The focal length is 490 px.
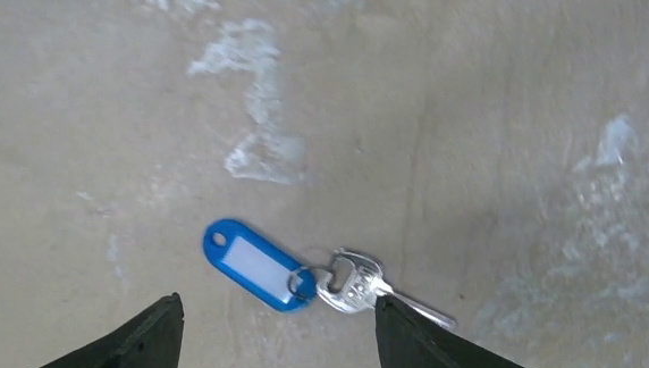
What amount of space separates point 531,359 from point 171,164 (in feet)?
0.501

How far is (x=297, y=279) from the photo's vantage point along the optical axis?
185 millimetres

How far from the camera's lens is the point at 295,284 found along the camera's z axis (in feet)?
0.609

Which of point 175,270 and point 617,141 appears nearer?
point 617,141

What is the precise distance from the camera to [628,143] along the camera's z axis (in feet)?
0.535

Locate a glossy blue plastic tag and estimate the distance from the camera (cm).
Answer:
[255, 264], 18.6 cm

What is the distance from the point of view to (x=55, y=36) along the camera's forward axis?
180 mm

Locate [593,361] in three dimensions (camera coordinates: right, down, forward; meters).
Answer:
(0.097, 0.064, 0.180)

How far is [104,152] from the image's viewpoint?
18.7cm

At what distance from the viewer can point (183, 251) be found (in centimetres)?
19.2

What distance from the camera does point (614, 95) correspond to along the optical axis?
160mm

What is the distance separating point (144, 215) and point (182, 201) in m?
0.018

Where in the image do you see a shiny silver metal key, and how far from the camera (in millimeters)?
(354, 287), 186 millimeters

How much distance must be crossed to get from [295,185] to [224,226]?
32 mm

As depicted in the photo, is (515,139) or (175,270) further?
(175,270)

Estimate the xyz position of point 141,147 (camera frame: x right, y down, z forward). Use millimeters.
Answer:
(-70, -14, 185)

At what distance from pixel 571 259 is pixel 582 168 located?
0.032 metres

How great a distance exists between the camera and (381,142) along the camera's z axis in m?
0.173
